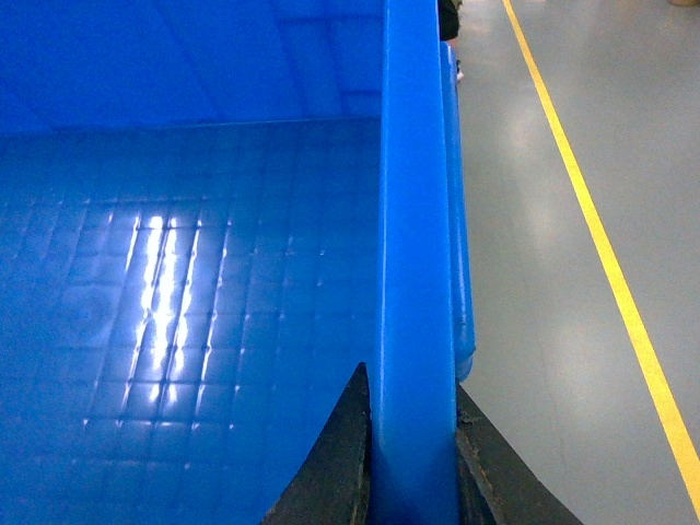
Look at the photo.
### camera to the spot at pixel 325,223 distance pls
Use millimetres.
Estimated at 284 millimetres.

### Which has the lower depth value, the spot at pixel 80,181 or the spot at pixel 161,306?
That would be the spot at pixel 161,306.

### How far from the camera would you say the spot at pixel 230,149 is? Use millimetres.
Its depth is about 316 millimetres.

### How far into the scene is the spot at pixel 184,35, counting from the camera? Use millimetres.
The depth is 250 millimetres.

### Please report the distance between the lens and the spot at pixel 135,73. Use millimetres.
I'd estimate 280 millimetres.

